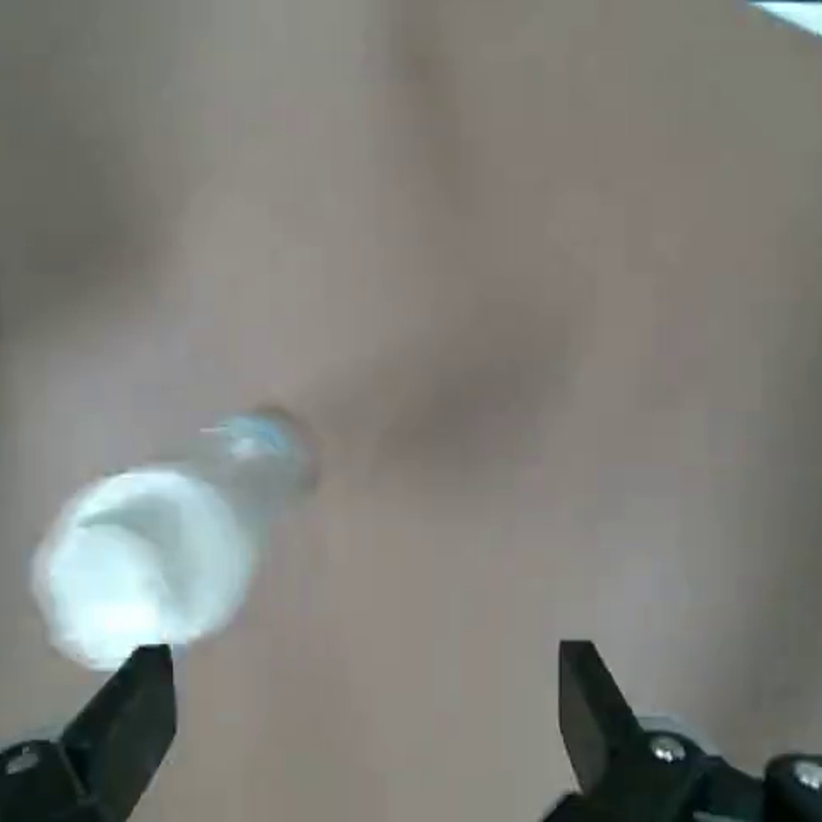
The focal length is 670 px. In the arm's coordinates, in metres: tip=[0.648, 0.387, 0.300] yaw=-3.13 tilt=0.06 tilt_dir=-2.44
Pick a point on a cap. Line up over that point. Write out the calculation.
Cap: at (134, 584)
Going straight down, the gripper lands at: (378, 461)
Offset right in the image ≈ -0.088 m
Offset up in the image ≈ -0.014 m
Image right, in the arm's axes = (cos(yaw), sin(yaw)) = (cos(-3.13), sin(-3.13)) = (-1.000, -0.012)
Image up, in the arm's axes = (-sin(yaw), cos(yaw)) = (0.012, -1.000)
Move = offset right * image right + offset up * image up = -0.088 * (-1.000, -0.012) + (-0.014) * (0.012, -1.000) = (0.088, 0.015) m
Goal = tip + move = (0.648, 0.387) + (0.088, 0.015) = (0.736, 0.402) m
Length of the move = sqrt(0.088^2 + 0.015^2) = 0.089 m
Lined up to begin with (within 0.02 m)? 0.089 >= 0.02, so no
